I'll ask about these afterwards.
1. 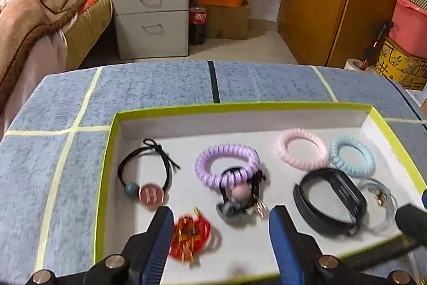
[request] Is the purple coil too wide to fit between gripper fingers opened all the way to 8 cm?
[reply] No.
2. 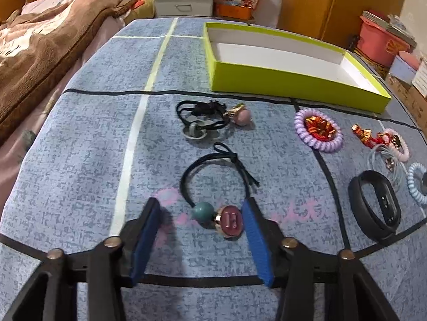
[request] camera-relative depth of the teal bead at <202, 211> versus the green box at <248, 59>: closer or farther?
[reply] Closer.
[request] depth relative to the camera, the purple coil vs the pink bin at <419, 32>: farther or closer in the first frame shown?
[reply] Closer.
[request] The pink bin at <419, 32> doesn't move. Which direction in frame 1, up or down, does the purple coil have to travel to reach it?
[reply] Up.
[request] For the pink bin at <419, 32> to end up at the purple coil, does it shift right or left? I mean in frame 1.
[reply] Left.
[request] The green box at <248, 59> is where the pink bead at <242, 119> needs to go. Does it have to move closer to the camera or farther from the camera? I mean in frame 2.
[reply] Farther.
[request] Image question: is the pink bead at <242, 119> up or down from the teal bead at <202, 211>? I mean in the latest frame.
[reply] Up.
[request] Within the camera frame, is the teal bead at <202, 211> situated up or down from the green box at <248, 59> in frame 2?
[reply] Down.
